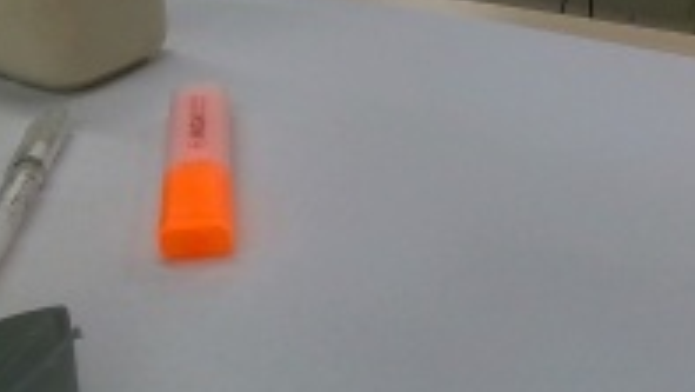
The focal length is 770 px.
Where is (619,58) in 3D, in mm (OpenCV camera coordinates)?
(139, -69, 399)

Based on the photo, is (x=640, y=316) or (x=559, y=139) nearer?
(x=640, y=316)

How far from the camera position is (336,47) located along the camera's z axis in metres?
0.418

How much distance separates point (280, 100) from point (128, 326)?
6.47 inches

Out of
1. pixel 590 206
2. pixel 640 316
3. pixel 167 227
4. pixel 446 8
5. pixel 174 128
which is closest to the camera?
pixel 640 316

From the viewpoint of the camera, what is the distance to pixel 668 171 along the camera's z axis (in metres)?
0.296

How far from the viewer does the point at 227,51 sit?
414mm

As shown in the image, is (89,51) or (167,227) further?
(89,51)

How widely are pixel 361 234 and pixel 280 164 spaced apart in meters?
0.060

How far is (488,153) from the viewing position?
310mm

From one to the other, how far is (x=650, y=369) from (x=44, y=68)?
292mm

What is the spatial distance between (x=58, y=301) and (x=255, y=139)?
0.391ft

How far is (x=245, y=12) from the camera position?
47.2 centimetres

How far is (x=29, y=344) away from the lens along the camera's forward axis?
0.255 ft

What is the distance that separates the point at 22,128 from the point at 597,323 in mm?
253

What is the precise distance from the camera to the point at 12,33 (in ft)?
1.186

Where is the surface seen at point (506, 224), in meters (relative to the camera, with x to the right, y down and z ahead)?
(0.055, 0.010, 0.265)

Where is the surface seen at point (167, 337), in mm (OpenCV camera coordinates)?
(-51, 40, 215)

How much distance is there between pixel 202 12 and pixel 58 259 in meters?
0.258

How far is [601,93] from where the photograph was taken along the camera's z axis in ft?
1.185

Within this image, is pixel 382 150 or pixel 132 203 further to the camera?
pixel 382 150

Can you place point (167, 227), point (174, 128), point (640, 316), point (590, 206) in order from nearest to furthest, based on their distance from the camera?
point (640, 316)
point (167, 227)
point (590, 206)
point (174, 128)

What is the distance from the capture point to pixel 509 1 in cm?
151.5
